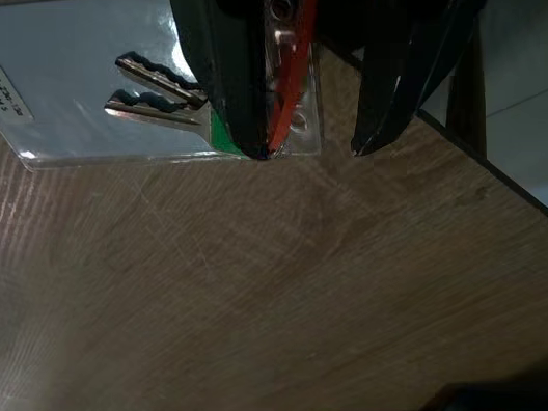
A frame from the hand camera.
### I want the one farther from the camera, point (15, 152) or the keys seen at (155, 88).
The farther one is point (15, 152).

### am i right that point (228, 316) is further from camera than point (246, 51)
Yes.

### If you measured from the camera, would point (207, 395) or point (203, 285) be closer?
Point (203, 285) is the nearer one.

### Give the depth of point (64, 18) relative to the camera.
Somewhere near 11.5 cm.

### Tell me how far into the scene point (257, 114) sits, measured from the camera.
8.7 cm from the camera.

